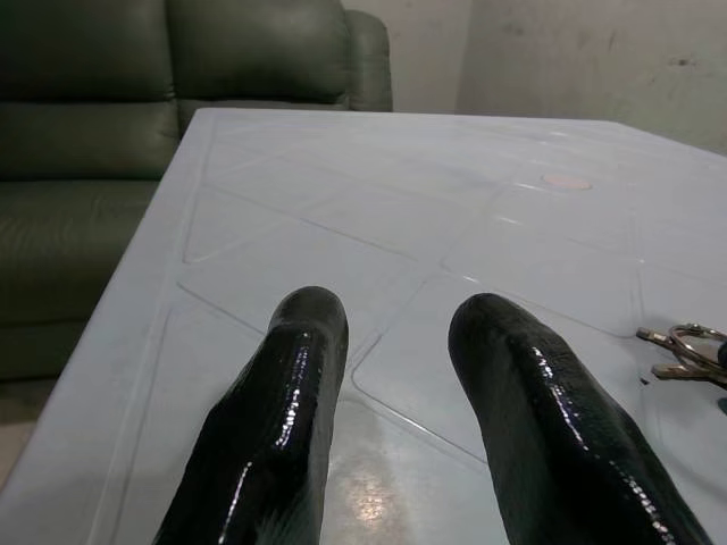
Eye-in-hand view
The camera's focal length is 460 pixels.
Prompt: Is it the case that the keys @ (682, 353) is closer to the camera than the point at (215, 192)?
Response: Yes

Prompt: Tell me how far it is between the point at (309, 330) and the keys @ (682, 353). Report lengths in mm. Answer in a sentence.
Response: A string stretched from the point at (309, 330) to the keys @ (682, 353) would measure 209 mm.

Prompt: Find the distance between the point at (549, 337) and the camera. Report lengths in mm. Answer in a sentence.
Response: Seen from the camera, the point at (549, 337) lies at a depth of 77 mm.

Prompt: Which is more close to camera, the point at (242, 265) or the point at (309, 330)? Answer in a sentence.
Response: Comparing the point at (242, 265) and the point at (309, 330), the smaller distance from the camera belongs to the point at (309, 330).

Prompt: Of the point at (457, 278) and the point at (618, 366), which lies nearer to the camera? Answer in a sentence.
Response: In the comparison between the point at (457, 278) and the point at (618, 366), the closer to the camera is the point at (618, 366).

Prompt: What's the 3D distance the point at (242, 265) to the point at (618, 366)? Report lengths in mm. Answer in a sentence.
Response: The actual distance between the point at (242, 265) and the point at (618, 366) is close to 195 mm.

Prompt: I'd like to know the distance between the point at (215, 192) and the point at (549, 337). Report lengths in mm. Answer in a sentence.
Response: The actual distance between the point at (215, 192) and the point at (549, 337) is close to 342 mm.

